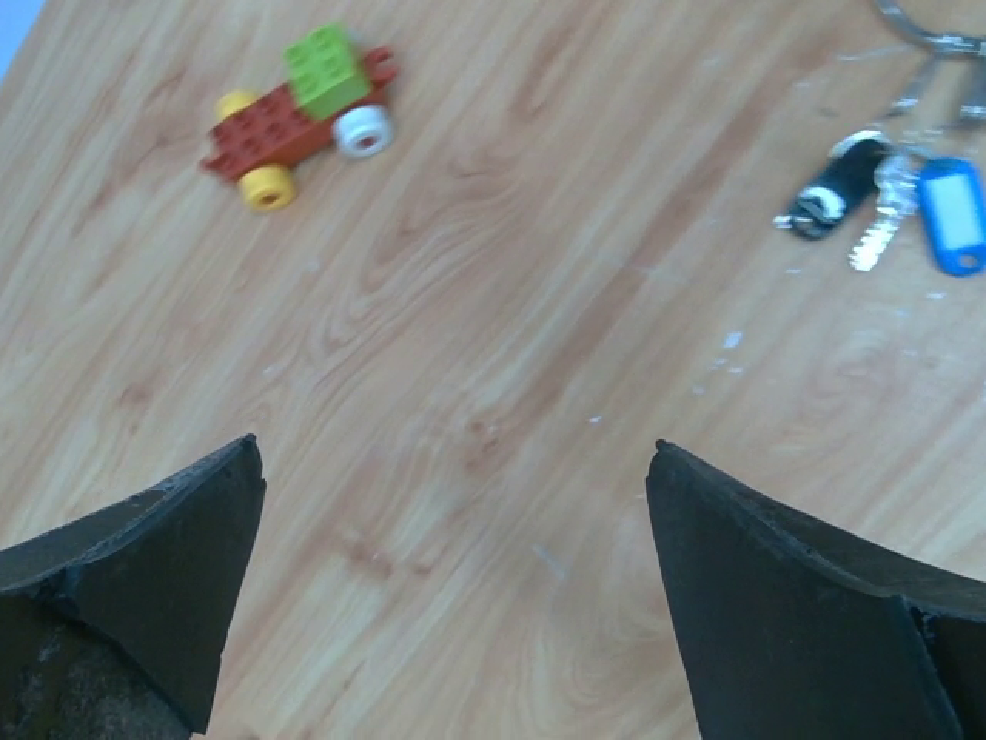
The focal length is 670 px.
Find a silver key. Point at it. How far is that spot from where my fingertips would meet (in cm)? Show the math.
Where the fingertips would meet: pixel (455, 454), depth ≈ 14.9 cm
Silver key: pixel (897, 176), depth ≈ 27.3 cm
Ahead = object depth − fingertip depth = 27.3 − 14.9 = 12.4 cm
Right of the fingertips ≈ 18.2 cm
Down from the fingertips ≈ -10.0 cm
Straight-line distance = √(ahead² + right² + down²) = √(12.4² + 18.2² + (-10.0)²) = 24.2 cm
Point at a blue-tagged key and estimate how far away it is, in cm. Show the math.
Pixel: (951, 191)
Opposite edges: (940, 159), (974, 274)
Size in pixels = √((974 − 940)² + (274 − 159)²) = 120 px
True size ≈ 4.8 cm
Distance from the camera = focal length × true size / size in pixels = 670 × 4.8 / 120 = 26.8 cm
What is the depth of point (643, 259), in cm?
30.9
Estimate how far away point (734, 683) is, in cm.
10.3
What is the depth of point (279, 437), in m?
0.370
